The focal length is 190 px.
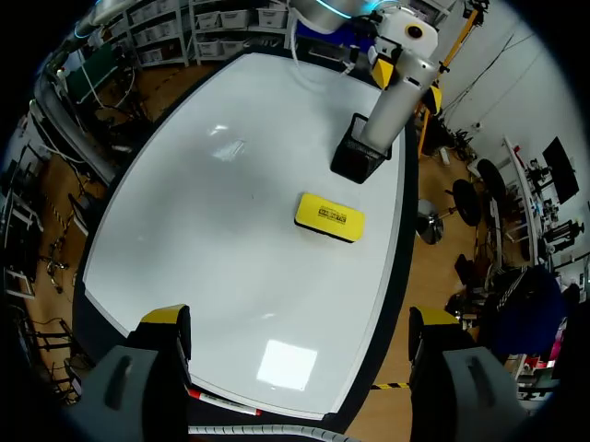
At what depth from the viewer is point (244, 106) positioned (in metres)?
0.385

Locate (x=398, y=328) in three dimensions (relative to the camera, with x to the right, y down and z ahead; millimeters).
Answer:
(657, 683, 1040)

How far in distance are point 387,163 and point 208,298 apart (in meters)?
0.441

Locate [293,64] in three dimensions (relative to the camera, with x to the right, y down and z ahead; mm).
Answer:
(-20, -528, 477)

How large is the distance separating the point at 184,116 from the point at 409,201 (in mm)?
559

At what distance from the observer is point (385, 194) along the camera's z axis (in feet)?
1.189

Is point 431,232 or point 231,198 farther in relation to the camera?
point 431,232

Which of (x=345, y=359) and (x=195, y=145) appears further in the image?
(x=195, y=145)

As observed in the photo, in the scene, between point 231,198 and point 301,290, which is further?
point 231,198

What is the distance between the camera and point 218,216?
302 mm

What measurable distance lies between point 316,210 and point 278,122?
229 millimetres

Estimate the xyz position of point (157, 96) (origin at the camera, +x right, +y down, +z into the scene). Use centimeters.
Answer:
(-153.2, -139.0, 130.3)

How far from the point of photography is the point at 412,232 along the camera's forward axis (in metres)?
0.349

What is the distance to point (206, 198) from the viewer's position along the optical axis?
307mm

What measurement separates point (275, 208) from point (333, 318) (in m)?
0.202

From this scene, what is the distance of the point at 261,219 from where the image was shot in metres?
0.311

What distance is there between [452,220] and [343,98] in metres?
1.602

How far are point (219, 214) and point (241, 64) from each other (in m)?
0.527

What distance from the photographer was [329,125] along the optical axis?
0.397 metres

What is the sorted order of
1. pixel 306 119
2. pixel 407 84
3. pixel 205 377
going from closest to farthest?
pixel 407 84, pixel 205 377, pixel 306 119

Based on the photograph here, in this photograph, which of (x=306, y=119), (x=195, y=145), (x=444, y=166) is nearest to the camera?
(x=195, y=145)

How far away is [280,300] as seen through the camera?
0.277m

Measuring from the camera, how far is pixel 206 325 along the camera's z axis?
24.7 cm
